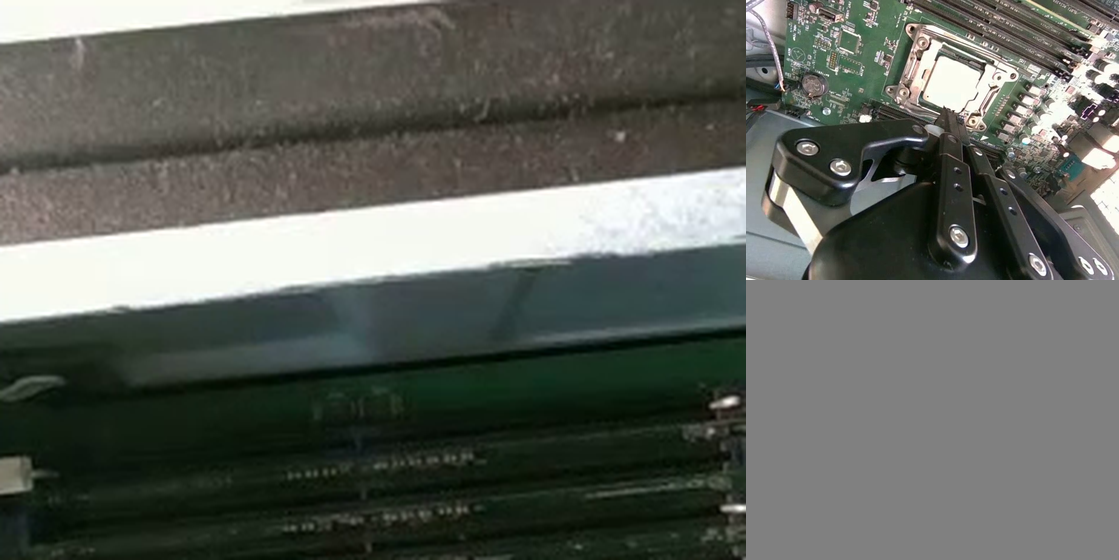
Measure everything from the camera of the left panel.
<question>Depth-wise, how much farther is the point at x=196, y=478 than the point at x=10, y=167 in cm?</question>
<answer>14.2cm.</answer>
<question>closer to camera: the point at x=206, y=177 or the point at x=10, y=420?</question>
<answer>The point at x=206, y=177 is closest.</answer>
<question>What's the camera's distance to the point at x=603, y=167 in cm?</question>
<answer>Looks like 7.8cm.</answer>
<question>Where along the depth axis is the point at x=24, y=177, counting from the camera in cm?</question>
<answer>Estimated at 8.0cm.</answer>
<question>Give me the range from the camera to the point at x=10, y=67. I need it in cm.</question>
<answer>I'd estimate 7.9cm.</answer>
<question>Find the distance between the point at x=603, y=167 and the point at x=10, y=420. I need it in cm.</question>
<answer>About 17.6cm apart.</answer>
